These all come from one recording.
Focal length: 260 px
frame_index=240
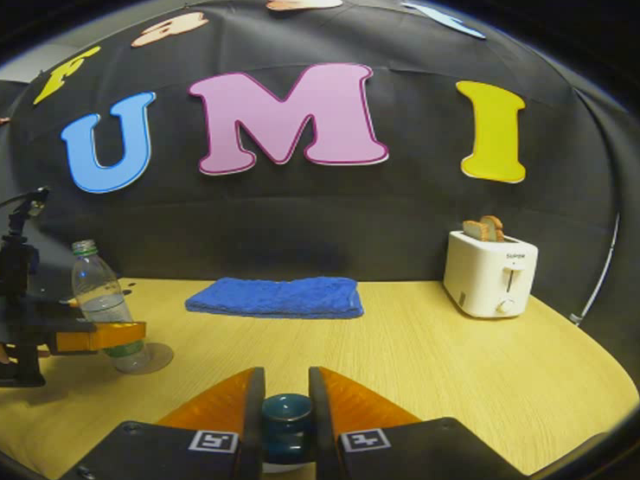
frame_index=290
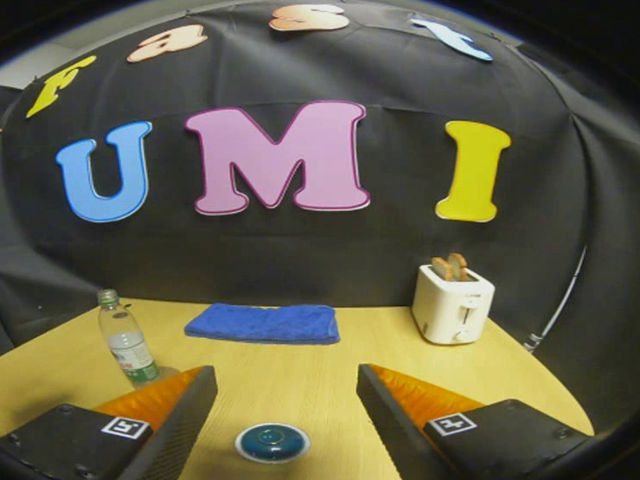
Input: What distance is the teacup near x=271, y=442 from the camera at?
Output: 22.5cm
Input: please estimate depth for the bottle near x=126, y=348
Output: 25.7cm
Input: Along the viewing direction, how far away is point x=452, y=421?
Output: 6.0cm
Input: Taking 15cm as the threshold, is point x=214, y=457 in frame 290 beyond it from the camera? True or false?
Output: true
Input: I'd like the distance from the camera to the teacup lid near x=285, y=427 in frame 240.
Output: 8.2cm
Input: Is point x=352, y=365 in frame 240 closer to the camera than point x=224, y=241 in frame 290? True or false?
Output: true
